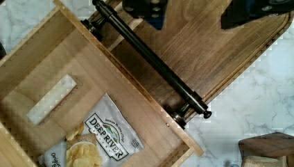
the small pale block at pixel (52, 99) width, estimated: 3.0 cm
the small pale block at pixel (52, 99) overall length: 11.5 cm
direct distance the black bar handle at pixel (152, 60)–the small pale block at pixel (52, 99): 21.3 cm
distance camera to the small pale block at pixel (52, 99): 42.0 cm
